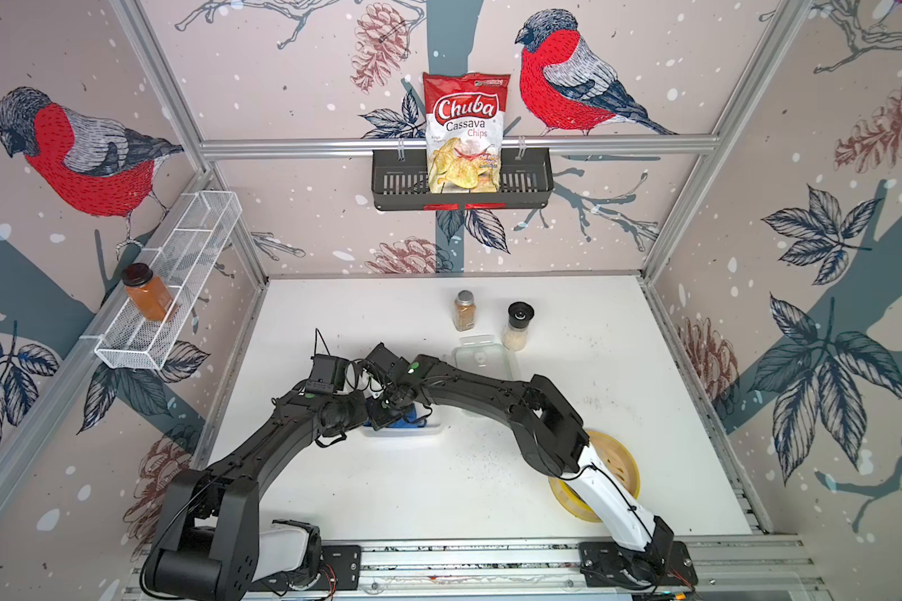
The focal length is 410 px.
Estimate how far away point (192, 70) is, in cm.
84.6
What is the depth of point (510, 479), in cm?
85.1
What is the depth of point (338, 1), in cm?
76.9
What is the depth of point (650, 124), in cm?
94.7
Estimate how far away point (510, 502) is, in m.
0.828
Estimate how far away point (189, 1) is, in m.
0.750
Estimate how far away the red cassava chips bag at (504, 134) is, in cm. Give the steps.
Real size ≈ 24.2 cm
Endpoints: (499, 193), (510, 75)
Size in the image = √((510 - 499)² + (193 - 75)²) = 119 px
Depth = focal length × real size / size in the image = 410 × 24.2 / 119 = 83.4 cm
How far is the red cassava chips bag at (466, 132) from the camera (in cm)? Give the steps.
Real size ≈ 25.0 cm
Endpoints: (466, 72), (466, 193)
Size in the image = 193 - 72 = 121 px
Depth = focal length × real size / size in the image = 410 × 25.0 / 121 = 84.7 cm
